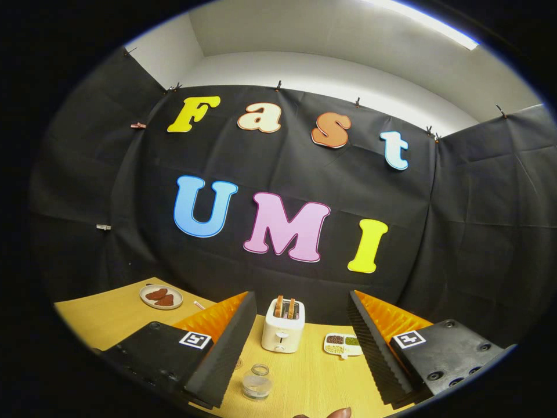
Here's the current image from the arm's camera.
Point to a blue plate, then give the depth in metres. not found
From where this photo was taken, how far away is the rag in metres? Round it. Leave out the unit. no rag in view
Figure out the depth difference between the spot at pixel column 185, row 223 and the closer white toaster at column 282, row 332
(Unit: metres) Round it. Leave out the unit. 0.42
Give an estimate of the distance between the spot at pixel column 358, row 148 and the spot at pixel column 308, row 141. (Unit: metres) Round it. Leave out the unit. 0.25
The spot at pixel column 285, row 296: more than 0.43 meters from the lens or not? yes
